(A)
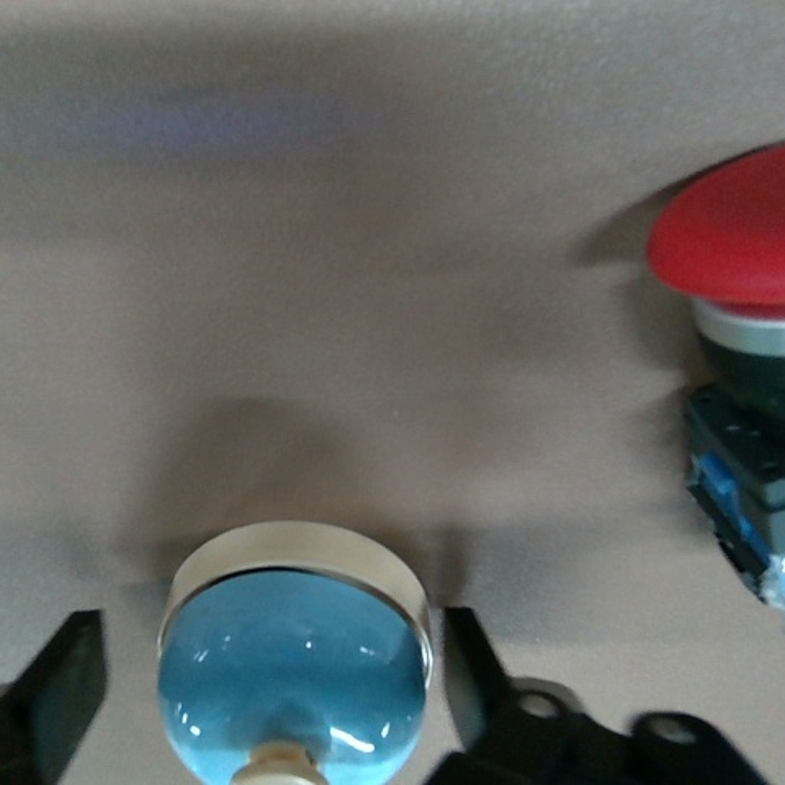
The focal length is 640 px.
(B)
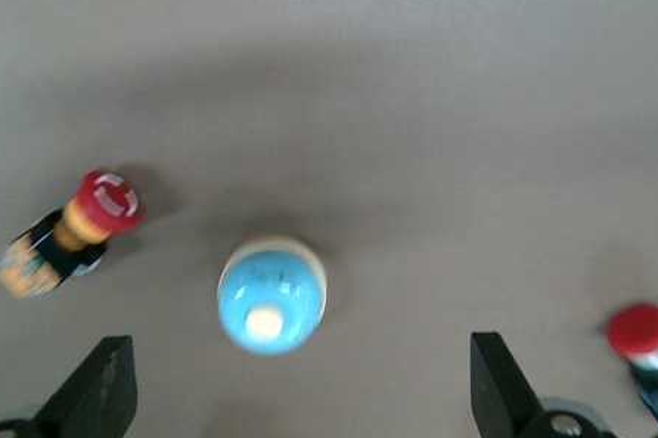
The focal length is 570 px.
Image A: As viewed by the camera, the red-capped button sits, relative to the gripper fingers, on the right.
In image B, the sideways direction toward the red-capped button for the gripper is left.
